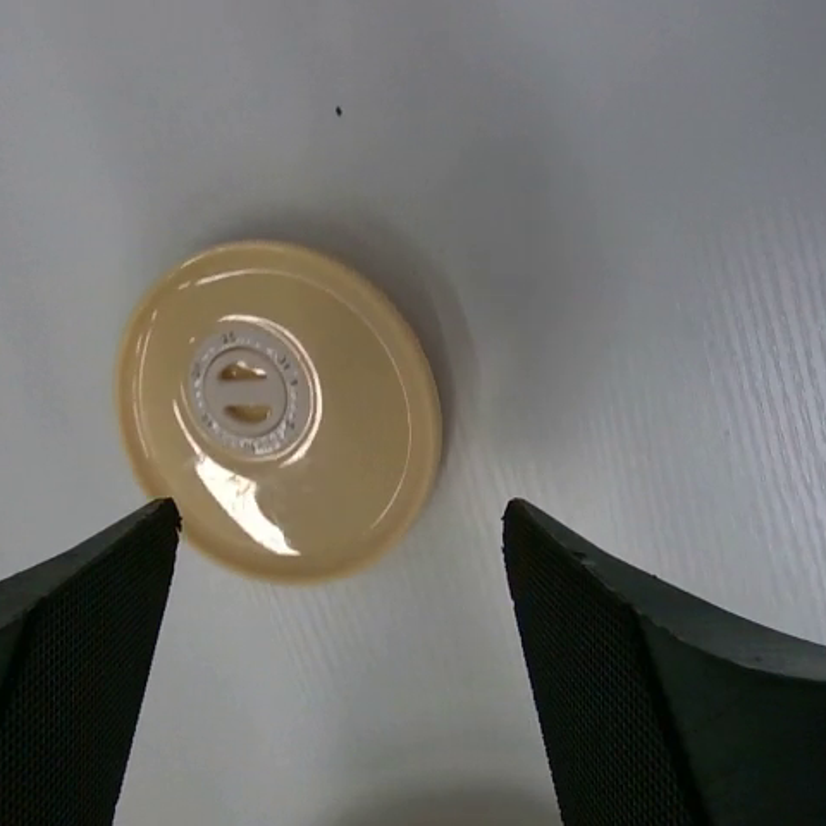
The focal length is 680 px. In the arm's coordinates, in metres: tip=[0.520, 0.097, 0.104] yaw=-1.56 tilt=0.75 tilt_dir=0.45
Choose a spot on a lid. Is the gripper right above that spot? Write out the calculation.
Lid: at (277, 391)
Going straight down, the gripper lands at: (420, 441)
Offset right in the picture ≈ -0.050 m
Offset up in the picture ≈ 0.013 m
Picture right, in the arm's axes = (cos(yaw), sin(yaw)) = (cos(-1.56), sin(-1.56)) = (0.011, -1.000)
Picture up, in the arm's axes = (-sin(yaw), cos(yaw)) = (1.000, 0.011)
Move = offset right × picture right + offset up × picture up = -0.050 × (0.011, -1.000) + 0.013 × (1.000, 0.011) = (0.012, 0.050) m
Goal = tip + move = (0.520, 0.097) + (0.012, 0.050) = (0.532, 0.147) m
Distance to move = √(0.012² + 0.050²) = 0.051 m
Lined up (within 0.02 m)? 0.051 ≥ 0.02, so no
